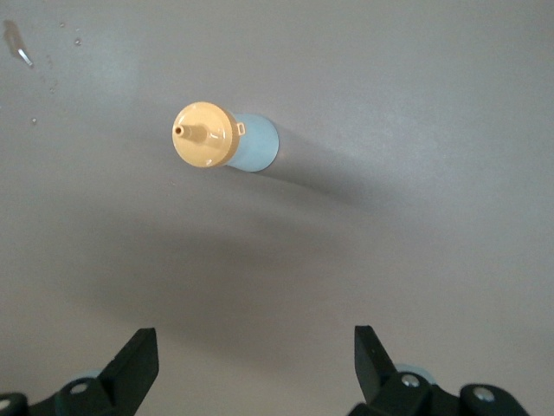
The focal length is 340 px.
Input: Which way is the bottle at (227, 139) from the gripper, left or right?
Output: left
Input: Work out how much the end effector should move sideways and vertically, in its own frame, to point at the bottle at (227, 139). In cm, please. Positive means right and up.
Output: [-3.0, 10.3]
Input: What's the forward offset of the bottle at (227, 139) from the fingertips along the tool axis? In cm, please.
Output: 12.0
